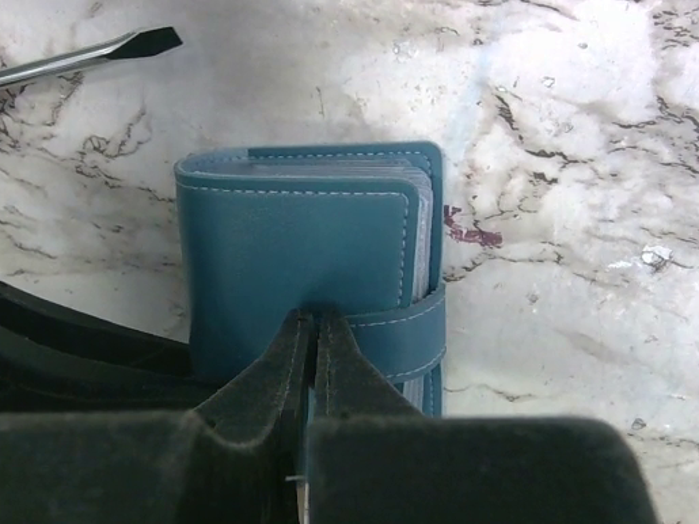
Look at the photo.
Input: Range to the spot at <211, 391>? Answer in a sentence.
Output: The distance between the lens and the spot at <211, 391> is 5.6 inches.
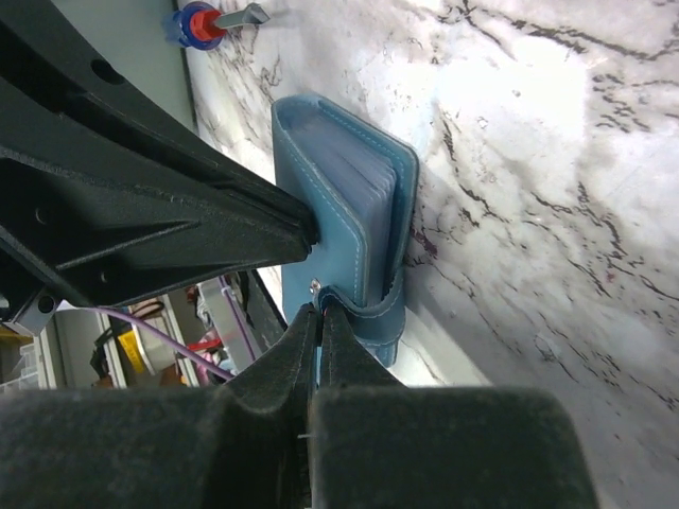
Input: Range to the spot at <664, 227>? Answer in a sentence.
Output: The distance between the lens and the spot at <664, 227> is 2.8 inches.
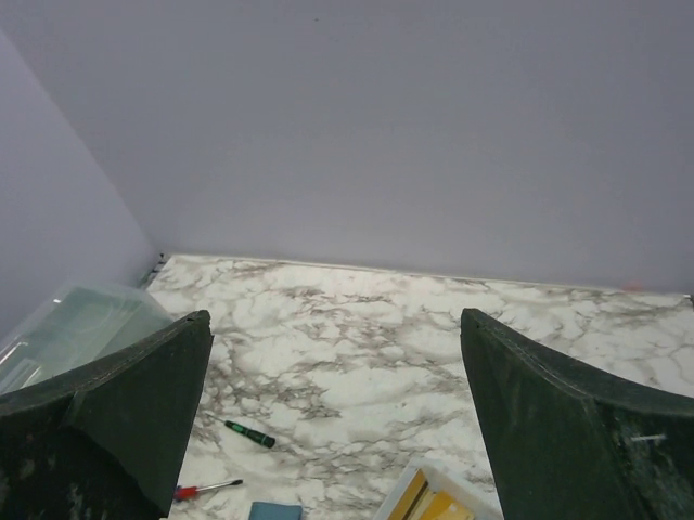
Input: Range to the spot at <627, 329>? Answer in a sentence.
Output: The distance between the lens and the spot at <627, 329> is 28.2 inches.
